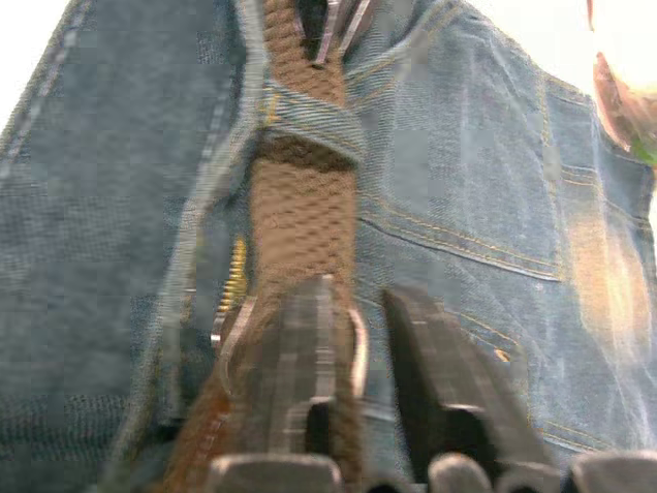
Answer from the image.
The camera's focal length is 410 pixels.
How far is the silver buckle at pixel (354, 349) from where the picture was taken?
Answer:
9.5cm
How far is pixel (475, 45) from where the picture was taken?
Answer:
21.7cm
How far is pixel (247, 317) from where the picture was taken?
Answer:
10.9cm
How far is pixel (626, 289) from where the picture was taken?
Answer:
31.2cm
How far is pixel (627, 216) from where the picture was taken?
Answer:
35.0cm
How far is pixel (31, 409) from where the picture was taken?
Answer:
8.4cm
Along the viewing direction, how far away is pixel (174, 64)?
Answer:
11.3cm
